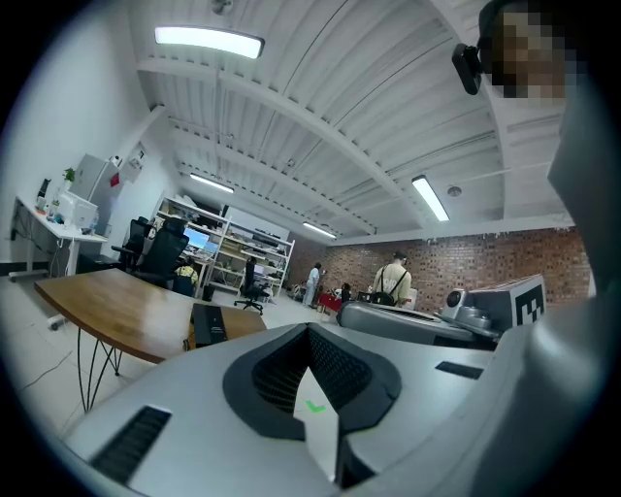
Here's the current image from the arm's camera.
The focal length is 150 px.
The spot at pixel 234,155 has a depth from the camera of 2.387 m.
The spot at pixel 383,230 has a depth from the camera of 3.768 m.
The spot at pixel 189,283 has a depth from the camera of 1.914 m.
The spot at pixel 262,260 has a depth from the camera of 3.804 m.
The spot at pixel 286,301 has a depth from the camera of 4.718 m.
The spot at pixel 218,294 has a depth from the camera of 3.016 m.
